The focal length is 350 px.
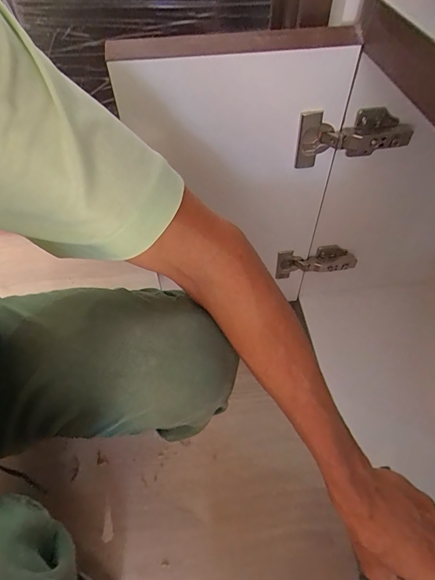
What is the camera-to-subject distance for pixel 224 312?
0.270 metres

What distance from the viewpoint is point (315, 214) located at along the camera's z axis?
0.544 m

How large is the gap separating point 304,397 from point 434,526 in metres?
0.183

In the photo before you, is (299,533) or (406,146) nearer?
(406,146)

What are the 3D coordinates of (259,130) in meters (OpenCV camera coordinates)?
(0.052, -0.198, 0.436)

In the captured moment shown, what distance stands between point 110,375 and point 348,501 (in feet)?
0.767

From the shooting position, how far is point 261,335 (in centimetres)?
27.3

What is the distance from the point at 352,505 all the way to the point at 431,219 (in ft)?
1.439

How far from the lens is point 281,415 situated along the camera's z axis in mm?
572

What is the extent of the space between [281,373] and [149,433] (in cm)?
35.9

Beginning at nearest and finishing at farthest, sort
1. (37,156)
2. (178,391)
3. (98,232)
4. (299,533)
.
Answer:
(37,156) → (98,232) → (178,391) → (299,533)

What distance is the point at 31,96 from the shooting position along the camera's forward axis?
0.597 feet

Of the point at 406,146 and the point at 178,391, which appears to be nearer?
the point at 178,391

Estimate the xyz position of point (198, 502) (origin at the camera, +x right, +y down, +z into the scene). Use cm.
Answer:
(-2.7, 30.7, 50.6)

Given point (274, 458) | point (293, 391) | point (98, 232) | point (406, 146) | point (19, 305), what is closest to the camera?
point (98, 232)

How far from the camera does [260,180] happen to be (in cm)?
52.6

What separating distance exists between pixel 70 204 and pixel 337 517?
20.91 inches

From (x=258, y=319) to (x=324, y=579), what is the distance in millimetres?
411

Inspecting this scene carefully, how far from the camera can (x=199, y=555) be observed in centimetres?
46.9

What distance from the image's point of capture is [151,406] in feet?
0.846

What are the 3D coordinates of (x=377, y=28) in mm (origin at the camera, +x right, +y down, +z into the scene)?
(152, -249, 335)

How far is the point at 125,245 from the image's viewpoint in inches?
8.92

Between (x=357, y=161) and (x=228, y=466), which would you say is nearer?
(x=357, y=161)
